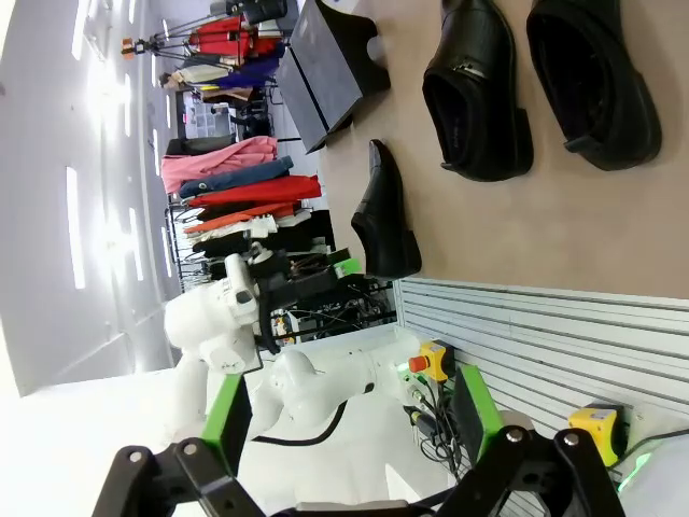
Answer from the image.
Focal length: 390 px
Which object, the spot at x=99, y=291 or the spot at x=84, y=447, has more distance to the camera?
spot at x=99, y=291
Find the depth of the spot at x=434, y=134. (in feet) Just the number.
1.9
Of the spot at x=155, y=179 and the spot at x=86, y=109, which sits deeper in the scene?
spot at x=155, y=179
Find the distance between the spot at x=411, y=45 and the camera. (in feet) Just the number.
1.9
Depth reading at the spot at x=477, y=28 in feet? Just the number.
1.2
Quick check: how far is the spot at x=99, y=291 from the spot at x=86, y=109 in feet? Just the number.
6.9
